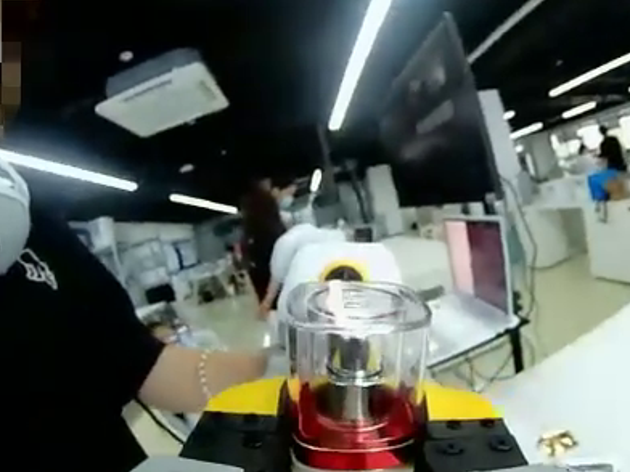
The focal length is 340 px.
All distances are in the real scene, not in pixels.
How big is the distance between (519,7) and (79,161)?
525.0cm

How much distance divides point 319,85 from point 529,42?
2.609 m

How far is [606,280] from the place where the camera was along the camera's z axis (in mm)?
2216

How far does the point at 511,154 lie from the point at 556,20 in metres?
2.116

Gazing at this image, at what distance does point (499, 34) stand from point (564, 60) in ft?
5.521

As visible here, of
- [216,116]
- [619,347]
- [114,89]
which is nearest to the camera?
[619,347]

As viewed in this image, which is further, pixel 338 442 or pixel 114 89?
pixel 114 89

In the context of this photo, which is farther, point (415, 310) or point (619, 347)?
point (619, 347)

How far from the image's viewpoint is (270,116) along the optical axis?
4.084 metres

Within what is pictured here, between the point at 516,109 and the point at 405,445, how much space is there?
19.246ft

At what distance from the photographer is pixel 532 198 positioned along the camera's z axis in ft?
11.445

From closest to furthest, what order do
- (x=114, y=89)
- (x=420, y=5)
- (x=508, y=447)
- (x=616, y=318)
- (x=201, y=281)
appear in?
(x=508, y=447), (x=616, y=318), (x=114, y=89), (x=420, y=5), (x=201, y=281)

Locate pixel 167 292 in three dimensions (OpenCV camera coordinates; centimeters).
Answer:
(-245.2, 94.1, 520.8)

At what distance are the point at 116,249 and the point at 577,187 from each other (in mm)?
6333

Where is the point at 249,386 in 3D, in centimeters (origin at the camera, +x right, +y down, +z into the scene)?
(-2.2, 4.7, 9.9)

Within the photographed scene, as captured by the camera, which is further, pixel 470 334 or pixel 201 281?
pixel 201 281

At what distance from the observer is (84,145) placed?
10.389 feet

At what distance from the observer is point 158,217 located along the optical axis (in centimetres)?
578.7

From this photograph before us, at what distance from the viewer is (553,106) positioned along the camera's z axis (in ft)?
14.002

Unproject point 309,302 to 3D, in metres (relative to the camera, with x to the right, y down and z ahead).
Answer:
(-0.002, 0.019, 0.094)

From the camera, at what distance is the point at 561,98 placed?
4.186 m

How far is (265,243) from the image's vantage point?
1.937 m

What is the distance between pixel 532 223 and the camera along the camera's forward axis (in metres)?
3.296
